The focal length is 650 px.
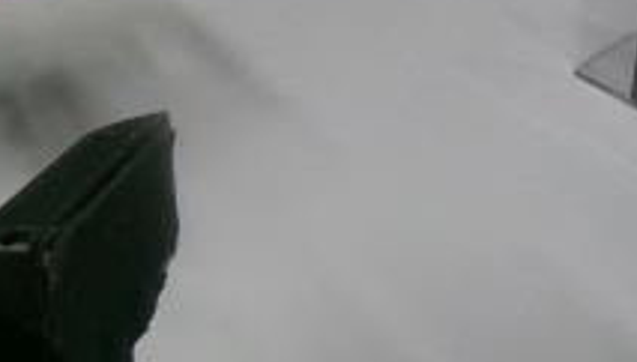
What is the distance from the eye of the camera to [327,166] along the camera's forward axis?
30.9cm

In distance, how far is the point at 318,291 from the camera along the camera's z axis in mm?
260

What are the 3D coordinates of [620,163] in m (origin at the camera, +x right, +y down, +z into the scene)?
(0.135, -0.008, 0.281)

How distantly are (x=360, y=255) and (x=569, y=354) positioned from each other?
0.09 m

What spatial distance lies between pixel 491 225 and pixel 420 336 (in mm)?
60

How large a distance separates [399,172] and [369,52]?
10.2 centimetres

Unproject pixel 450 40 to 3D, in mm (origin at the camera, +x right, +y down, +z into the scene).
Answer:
(77, -82, 370)

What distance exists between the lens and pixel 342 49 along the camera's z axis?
0.38 metres

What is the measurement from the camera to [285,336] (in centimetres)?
24.8

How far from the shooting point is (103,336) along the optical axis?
0.237 ft

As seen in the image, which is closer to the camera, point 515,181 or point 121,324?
point 121,324

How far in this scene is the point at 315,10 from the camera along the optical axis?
416 mm

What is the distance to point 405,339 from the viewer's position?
0.783ft

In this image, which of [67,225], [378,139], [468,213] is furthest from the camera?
[378,139]

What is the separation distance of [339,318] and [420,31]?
0.656 feet

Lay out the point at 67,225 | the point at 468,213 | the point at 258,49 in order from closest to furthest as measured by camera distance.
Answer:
the point at 67,225, the point at 468,213, the point at 258,49

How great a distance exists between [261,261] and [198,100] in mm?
126

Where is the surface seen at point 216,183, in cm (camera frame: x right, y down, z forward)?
(-4.7, 0.1, 31.2)

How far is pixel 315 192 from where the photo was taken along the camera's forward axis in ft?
0.98

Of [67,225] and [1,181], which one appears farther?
[1,181]

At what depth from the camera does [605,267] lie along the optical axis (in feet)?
0.80

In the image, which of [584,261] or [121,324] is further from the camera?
[584,261]

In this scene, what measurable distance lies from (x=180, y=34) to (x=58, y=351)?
1.237ft
